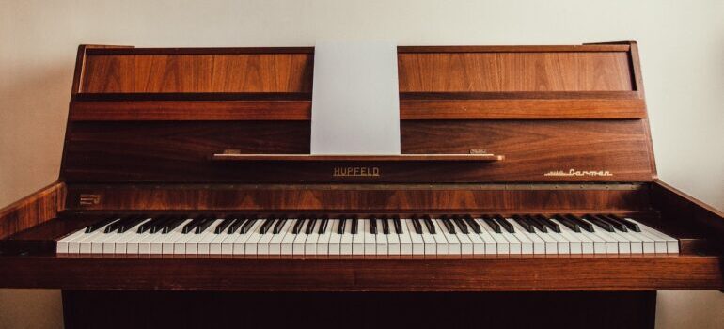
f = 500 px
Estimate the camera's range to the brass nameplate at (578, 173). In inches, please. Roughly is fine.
46 inches
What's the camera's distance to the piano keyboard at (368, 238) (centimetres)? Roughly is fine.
100 centimetres
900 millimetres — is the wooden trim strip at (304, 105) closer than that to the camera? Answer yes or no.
No
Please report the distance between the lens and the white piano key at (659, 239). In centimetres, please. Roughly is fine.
98 centimetres
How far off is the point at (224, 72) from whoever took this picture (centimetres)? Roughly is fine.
123 centimetres
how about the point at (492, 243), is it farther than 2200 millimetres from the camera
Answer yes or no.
No
